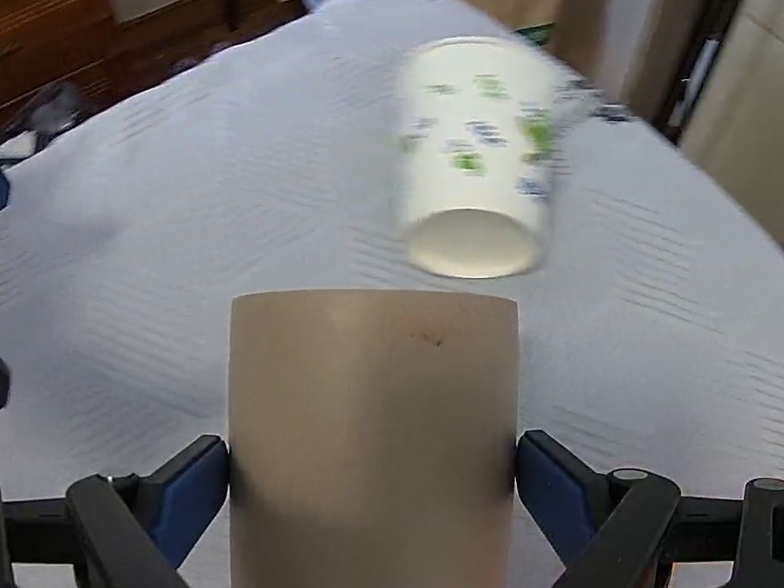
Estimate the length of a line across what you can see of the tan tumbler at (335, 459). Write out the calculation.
Actual size ~ 6.0 cm
Endpoints: (233, 459), (513, 459)
Apparent size = 513 - 233 = 280 px
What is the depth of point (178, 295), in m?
0.254
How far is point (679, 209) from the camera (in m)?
0.278
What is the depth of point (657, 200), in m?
0.280
